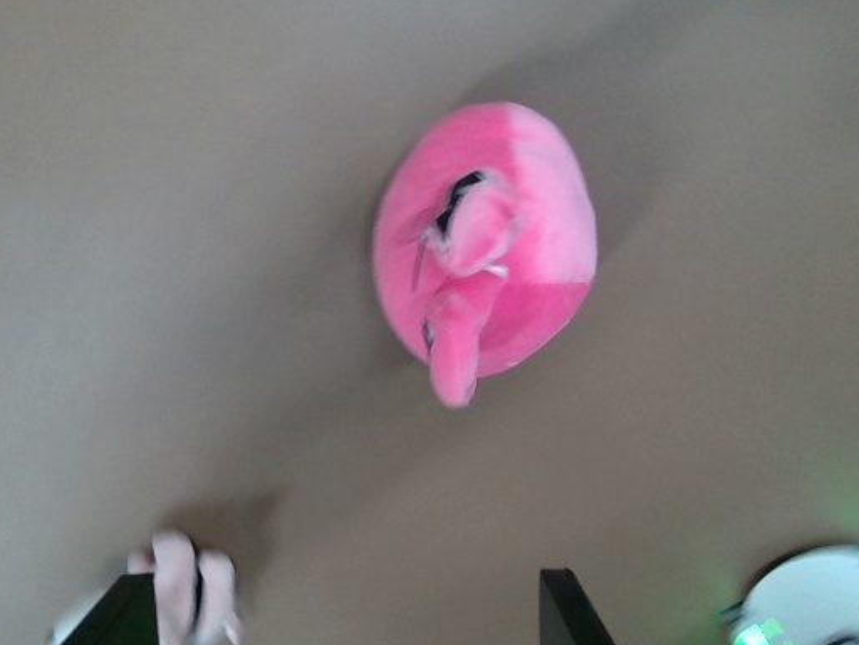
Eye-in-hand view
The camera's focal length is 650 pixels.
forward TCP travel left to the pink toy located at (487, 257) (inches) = 7
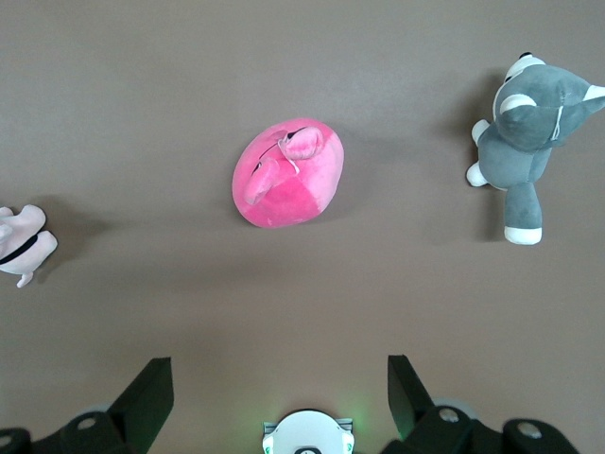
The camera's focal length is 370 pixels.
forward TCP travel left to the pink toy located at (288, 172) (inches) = 13
